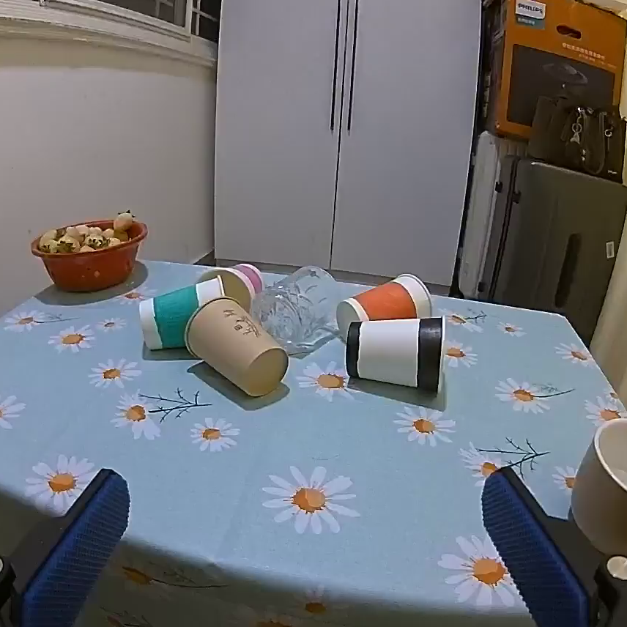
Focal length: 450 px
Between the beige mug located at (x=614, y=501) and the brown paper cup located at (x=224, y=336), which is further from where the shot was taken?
The brown paper cup
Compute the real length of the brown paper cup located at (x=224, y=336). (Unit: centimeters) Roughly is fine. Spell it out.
Ten centimetres
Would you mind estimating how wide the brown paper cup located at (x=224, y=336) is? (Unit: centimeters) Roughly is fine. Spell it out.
Six centimetres
